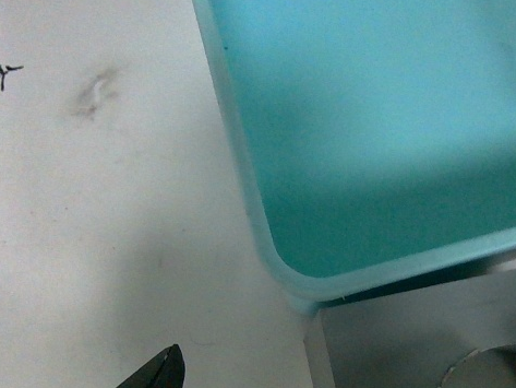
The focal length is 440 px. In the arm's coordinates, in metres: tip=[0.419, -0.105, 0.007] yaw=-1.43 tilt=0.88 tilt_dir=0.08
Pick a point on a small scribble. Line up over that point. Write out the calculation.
Small scribble: at (6, 69)
Where the gripper would land: (343, 357)
Gap right in the picture: about -0.159 m
Gap up in the picture: about 0.146 m
Picture right, in the arm's axes = (cos(yaw), sin(yaw)) = (cos(-1.43), sin(-1.43)) = (0.140, -0.990)
Picture up, in the arm's axes = (-sin(yaw), cos(yaw)) = (0.990, 0.140)
Move = gap right * picture right + gap up * picture up = -0.159 * (0.140, -0.990) + 0.146 * (0.990, 0.140) = (0.122, 0.178) m
New position = tip + move = (0.419, -0.105) + (0.122, 0.178) = (0.541, 0.073) m
Distance to move = sqrt(0.122^2 + 0.178^2) = 0.216 m
Lined up to begin with (within 0.02 m)? 0.216 >= 0.02, so no
